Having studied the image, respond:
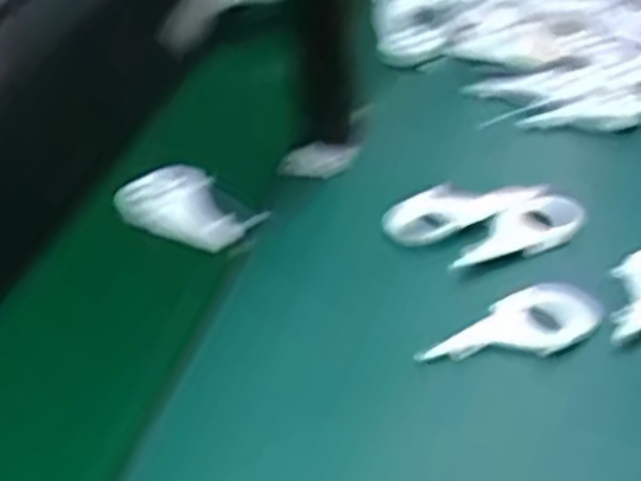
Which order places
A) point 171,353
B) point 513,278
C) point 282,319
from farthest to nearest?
1. point 171,353
2. point 282,319
3. point 513,278

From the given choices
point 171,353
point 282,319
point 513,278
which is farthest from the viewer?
point 171,353

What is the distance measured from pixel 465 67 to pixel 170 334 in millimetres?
313

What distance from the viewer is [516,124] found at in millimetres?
656

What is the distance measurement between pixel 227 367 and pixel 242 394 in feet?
0.08

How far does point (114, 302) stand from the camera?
0.67 metres

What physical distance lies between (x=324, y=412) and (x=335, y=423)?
0.041 ft

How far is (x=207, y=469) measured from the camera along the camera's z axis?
27.67 inches

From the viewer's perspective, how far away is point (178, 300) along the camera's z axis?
0.65 meters

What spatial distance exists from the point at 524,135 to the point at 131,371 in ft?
1.17

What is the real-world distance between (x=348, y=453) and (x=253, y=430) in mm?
75

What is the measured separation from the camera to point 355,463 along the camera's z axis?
26.08 inches

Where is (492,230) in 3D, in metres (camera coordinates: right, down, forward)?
(0.113, -0.007, 0.573)

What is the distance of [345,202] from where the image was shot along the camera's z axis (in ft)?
1.90

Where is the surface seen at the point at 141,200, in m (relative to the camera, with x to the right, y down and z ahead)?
(-0.125, -0.028, 0.610)

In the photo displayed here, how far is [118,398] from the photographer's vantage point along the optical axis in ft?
2.31

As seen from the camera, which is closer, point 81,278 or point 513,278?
point 513,278

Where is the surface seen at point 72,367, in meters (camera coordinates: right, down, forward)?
(-0.198, 0.102, 0.701)

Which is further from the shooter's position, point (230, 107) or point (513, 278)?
point (230, 107)

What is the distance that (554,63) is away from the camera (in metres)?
0.70

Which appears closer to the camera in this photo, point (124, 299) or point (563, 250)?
point (563, 250)

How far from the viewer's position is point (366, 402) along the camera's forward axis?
2.052ft

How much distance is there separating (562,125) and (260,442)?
333 millimetres
